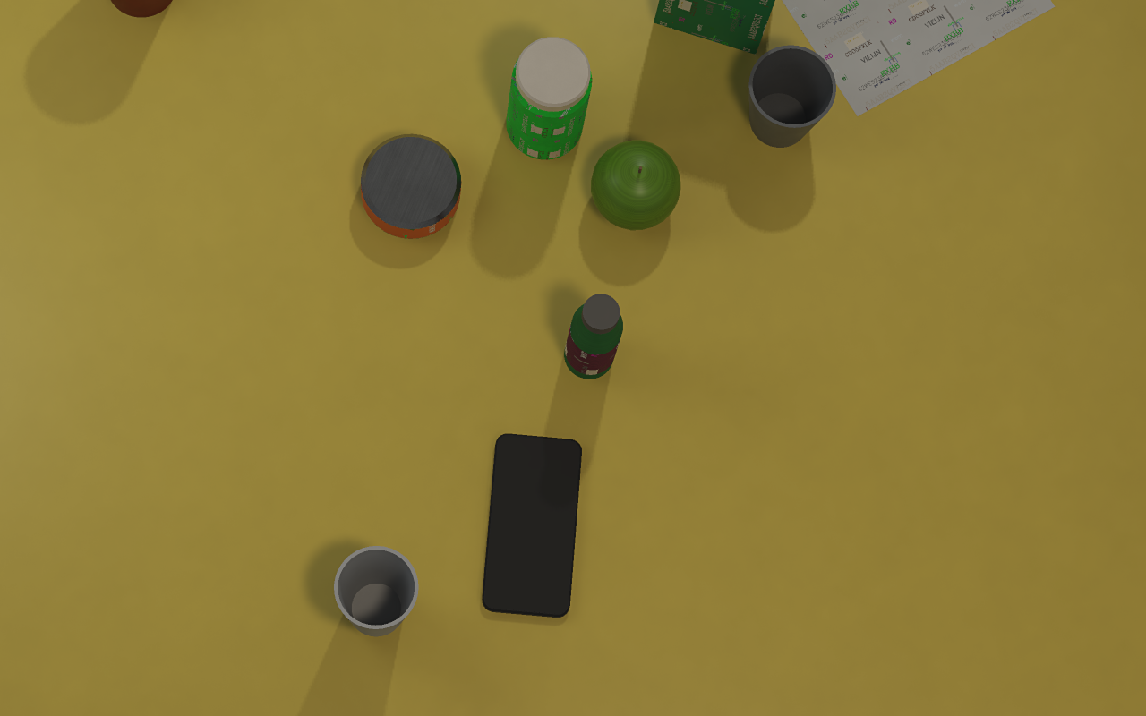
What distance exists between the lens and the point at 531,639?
2241 mm

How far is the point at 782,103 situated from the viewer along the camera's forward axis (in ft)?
7.790

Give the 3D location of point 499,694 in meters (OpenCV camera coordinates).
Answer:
(-0.060, 0.275, 2.227)

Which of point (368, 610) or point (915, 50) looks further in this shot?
point (915, 50)

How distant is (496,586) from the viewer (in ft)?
7.355

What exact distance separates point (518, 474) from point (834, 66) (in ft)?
1.523

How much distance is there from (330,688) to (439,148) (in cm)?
46.4

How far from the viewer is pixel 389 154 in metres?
2.305

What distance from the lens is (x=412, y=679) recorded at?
2225 mm

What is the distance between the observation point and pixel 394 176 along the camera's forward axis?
230.0 centimetres

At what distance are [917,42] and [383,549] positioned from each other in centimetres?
67.3

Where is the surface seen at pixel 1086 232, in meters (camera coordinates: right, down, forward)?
(0.446, -0.109, 2.367)

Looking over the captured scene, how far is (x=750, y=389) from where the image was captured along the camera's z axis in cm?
230.9

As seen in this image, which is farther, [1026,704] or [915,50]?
[915,50]

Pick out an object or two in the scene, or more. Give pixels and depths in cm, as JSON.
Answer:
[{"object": "phone", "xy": [532, 525], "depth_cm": 225.7}, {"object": "cup", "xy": [376, 589], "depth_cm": 223.9}]

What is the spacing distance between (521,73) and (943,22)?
41.6 centimetres

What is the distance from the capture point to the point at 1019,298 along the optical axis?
2.347m

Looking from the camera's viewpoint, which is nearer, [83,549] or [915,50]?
[83,549]
